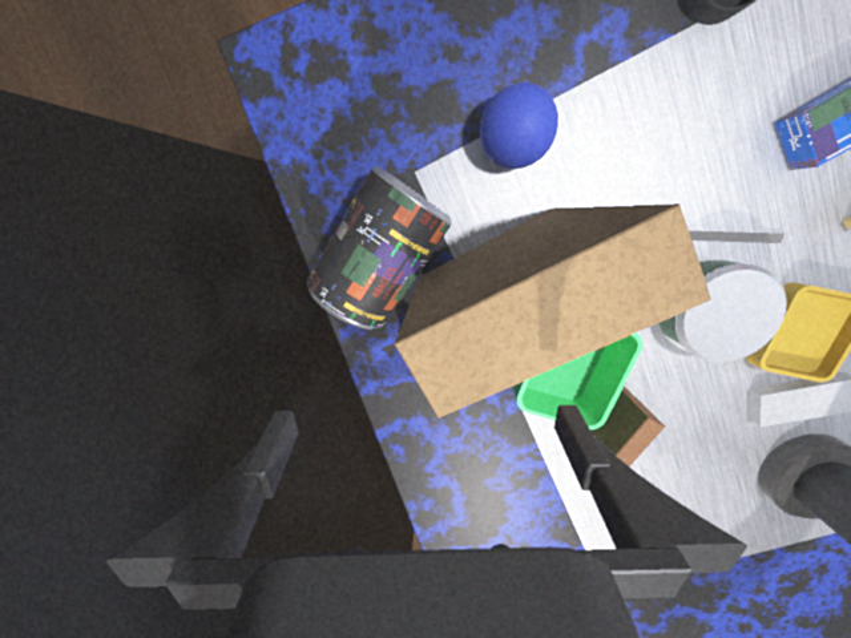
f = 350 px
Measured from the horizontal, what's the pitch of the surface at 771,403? 0°
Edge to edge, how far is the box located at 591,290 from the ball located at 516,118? 4 centimetres
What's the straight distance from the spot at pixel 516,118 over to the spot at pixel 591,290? 15 centimetres
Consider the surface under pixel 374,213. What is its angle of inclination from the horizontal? 21°
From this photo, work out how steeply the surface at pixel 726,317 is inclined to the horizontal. 0°
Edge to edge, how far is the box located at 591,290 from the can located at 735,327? 9 centimetres
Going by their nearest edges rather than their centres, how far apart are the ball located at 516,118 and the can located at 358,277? 5 centimetres
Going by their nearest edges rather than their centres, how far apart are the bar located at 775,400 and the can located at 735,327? 6 centimetres
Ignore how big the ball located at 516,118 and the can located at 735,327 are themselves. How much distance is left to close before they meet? 16 centimetres
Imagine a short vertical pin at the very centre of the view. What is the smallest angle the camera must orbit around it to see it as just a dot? 17°
